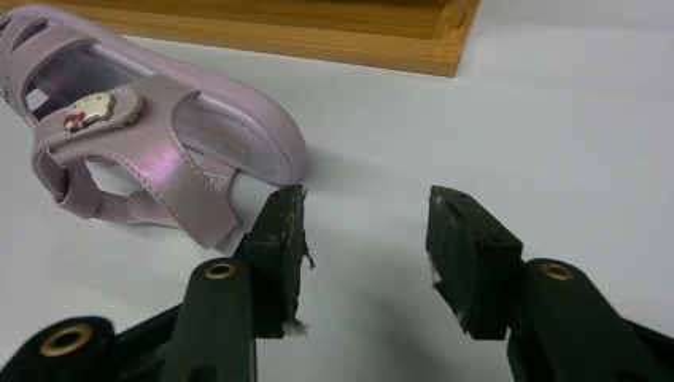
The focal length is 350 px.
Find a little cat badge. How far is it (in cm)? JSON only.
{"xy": [89, 110], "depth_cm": 11.0}
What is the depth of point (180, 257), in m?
0.151
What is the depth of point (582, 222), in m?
0.136
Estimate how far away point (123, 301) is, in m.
0.142
